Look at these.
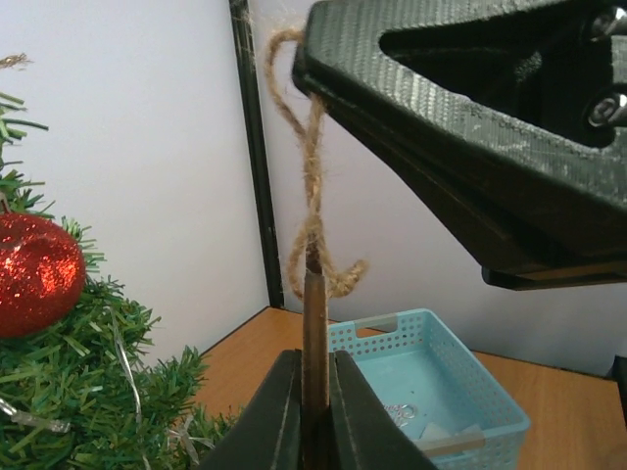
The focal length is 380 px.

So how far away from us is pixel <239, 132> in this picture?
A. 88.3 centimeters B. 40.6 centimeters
A
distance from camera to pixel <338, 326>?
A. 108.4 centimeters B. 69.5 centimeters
B
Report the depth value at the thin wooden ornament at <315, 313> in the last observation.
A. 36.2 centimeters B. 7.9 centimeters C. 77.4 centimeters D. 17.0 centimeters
B
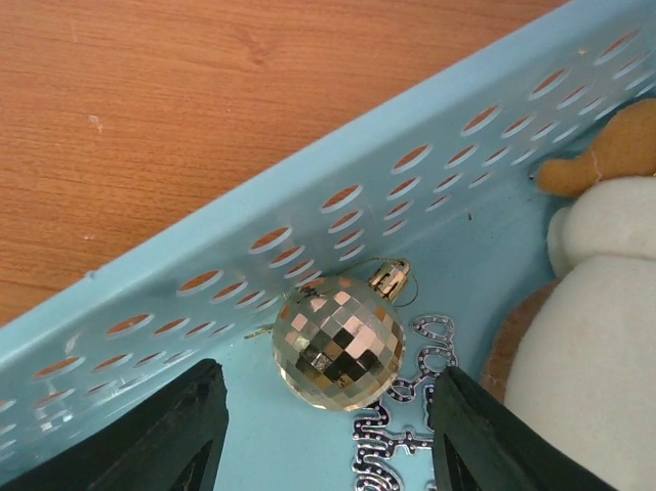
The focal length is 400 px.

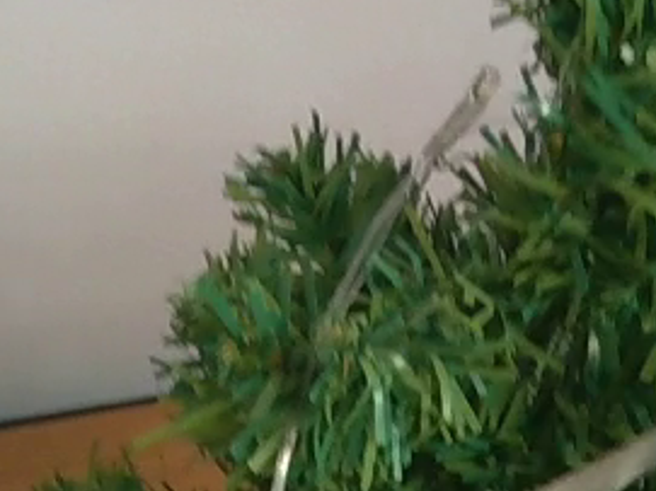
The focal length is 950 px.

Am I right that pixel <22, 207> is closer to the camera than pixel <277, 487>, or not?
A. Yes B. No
B
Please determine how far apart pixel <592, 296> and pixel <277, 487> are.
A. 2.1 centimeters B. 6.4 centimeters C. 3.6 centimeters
B
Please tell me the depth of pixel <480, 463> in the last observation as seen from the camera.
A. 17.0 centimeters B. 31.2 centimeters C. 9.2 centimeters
A
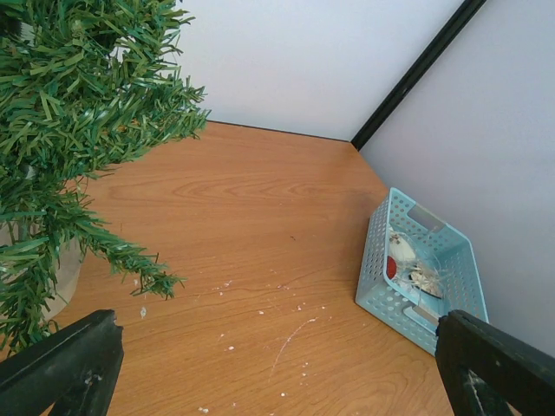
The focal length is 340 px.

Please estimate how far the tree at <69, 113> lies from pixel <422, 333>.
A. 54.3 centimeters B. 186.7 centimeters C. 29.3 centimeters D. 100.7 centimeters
A
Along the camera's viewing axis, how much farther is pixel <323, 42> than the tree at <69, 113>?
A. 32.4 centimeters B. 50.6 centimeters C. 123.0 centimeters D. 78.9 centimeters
B
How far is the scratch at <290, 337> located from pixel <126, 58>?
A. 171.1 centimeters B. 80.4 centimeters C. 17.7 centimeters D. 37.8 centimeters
D
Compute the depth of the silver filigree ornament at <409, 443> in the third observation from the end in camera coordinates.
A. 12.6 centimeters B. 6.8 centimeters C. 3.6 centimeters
A
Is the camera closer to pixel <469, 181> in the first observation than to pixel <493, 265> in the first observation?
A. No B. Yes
B
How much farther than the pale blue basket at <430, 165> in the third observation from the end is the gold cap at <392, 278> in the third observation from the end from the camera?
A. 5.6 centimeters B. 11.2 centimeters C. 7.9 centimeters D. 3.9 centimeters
D
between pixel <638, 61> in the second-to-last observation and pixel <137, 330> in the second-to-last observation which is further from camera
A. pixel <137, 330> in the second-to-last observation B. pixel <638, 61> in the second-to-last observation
A
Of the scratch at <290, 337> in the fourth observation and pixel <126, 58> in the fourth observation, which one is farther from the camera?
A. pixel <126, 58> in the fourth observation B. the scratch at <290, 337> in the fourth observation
B
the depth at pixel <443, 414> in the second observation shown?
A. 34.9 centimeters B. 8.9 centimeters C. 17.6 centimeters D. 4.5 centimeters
B
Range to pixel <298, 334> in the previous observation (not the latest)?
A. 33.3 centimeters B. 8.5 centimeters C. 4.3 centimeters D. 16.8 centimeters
D
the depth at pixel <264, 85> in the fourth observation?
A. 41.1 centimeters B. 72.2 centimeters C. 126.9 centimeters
B
